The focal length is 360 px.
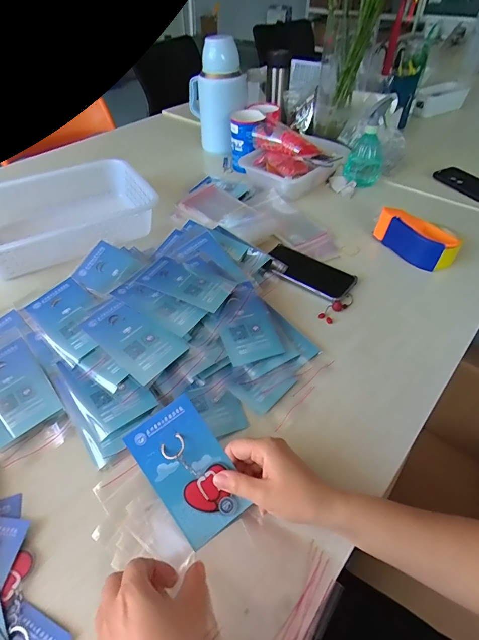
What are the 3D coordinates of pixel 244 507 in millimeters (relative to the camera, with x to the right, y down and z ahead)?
(5, 194, 373)

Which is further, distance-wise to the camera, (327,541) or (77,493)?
(77,493)

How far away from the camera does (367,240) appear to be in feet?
2.51

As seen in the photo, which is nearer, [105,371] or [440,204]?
[105,371]

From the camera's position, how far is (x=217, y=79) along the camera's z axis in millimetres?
947

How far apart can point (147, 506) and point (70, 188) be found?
2.471 feet

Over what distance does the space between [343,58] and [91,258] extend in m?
0.83

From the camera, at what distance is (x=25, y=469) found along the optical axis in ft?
1.38

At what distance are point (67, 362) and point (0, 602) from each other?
25.2 centimetres

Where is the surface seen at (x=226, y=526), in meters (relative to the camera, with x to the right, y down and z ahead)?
(-0.013, 0.211, 0.369)

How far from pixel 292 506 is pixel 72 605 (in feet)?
0.73

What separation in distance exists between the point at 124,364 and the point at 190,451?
150mm

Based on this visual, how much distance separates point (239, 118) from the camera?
35.76 inches

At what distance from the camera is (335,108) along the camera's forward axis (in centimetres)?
97.0

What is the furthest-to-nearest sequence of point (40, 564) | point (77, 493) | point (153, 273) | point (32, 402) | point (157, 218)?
point (157, 218), point (153, 273), point (32, 402), point (77, 493), point (40, 564)

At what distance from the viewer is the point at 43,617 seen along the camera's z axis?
32.7 cm

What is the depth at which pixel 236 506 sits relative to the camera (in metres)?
0.37

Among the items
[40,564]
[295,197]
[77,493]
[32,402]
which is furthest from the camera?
[295,197]

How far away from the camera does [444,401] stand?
105.3 cm

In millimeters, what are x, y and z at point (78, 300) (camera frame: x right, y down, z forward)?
(-240, -29, 537)

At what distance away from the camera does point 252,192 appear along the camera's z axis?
0.90 m

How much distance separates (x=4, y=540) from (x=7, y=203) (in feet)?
2.35

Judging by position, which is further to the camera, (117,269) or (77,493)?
(117,269)
